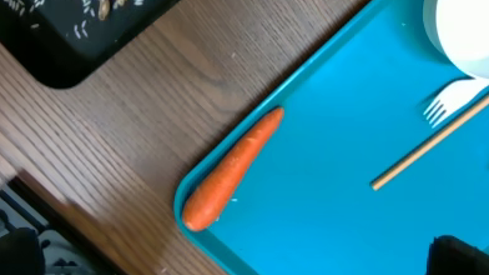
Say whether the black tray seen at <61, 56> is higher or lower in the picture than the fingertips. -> Higher
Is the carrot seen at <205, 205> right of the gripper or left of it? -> Left
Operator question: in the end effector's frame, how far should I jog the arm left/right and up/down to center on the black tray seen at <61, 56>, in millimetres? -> 148 millimetres left, 40 millimetres down
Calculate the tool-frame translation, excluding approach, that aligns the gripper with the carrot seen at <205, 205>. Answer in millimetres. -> 27 millimetres left, 164 millimetres down
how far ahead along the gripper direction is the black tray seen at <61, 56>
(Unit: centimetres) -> 25.6 centimetres
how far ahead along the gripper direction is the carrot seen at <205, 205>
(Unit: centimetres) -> 21.4 centimetres
